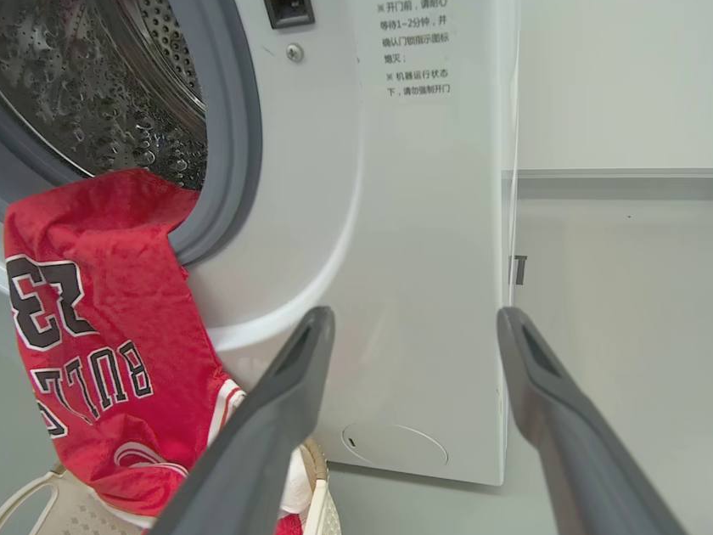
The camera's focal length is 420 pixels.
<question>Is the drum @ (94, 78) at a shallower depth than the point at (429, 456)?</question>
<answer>No</answer>
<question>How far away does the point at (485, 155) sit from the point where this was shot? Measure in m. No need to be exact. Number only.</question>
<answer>0.18</answer>
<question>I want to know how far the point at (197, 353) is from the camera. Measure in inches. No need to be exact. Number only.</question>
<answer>14</answer>
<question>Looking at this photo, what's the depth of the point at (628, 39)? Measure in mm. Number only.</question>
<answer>614</answer>
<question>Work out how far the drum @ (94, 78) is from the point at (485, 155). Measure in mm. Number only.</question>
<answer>535</answer>
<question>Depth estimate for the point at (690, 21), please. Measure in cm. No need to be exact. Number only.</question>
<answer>57</answer>
